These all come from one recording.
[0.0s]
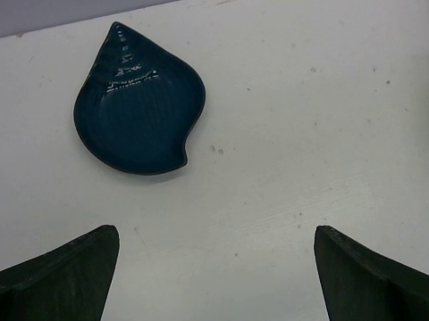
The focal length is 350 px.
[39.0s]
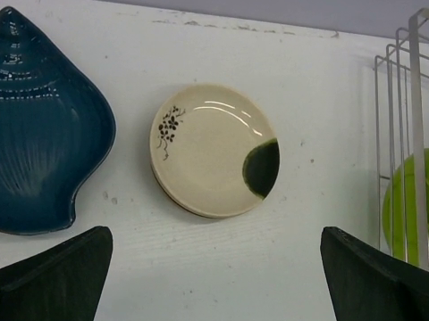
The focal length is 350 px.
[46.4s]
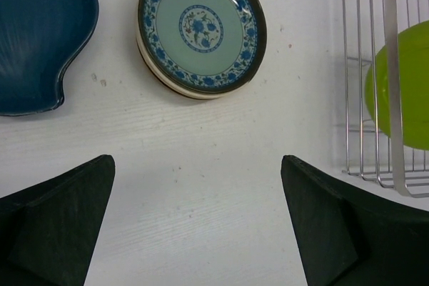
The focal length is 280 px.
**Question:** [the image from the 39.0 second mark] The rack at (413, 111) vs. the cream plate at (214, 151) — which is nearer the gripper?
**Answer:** The cream plate

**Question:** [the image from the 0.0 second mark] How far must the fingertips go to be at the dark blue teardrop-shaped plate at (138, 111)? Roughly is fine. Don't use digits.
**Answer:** Three hundred eleven millimetres

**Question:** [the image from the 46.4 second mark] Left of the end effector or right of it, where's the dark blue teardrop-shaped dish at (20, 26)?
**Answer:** Left

